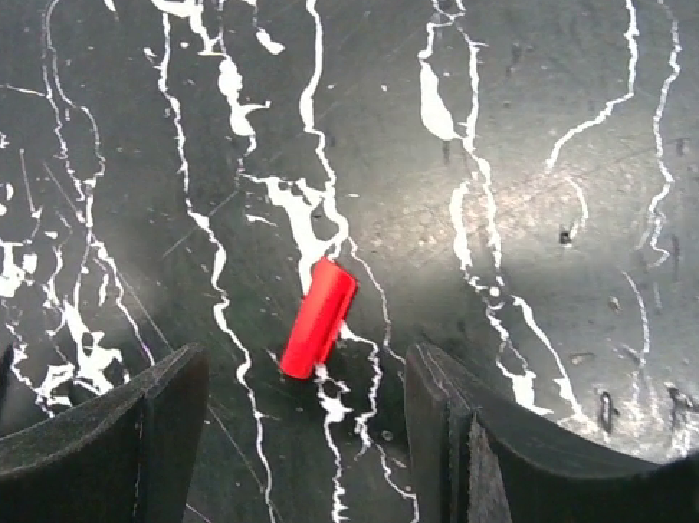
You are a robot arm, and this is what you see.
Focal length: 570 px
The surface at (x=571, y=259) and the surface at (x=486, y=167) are 4 centimeters apart.
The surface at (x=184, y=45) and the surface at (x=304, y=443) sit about 15 centimeters from each other.
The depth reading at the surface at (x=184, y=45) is 21 centimeters.
